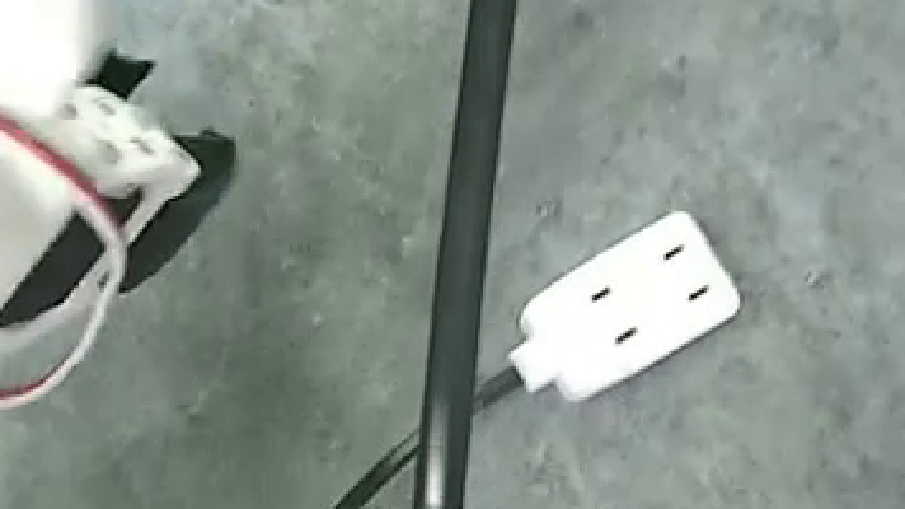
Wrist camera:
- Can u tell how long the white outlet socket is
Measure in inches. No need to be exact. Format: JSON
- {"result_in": 2}
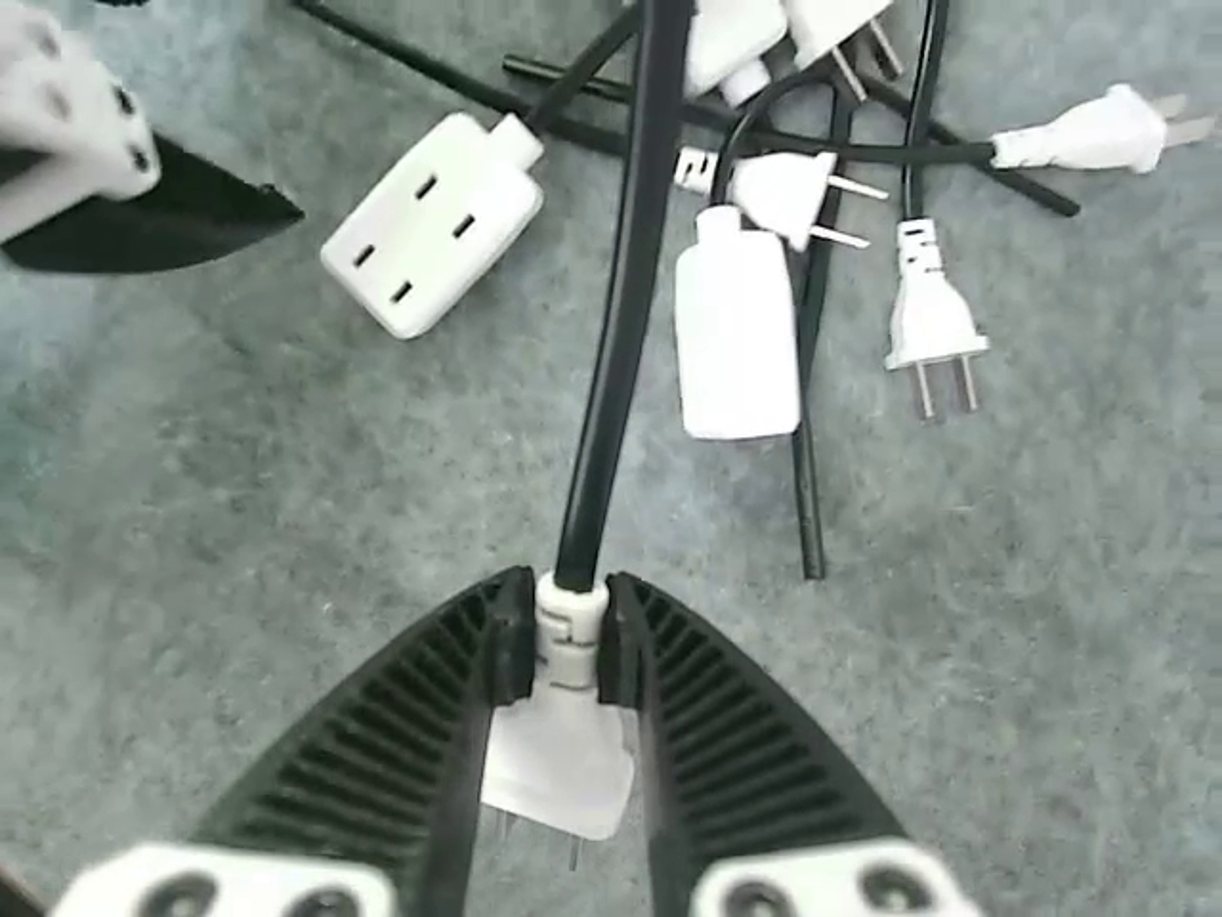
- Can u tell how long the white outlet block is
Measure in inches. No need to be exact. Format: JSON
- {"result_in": 2}
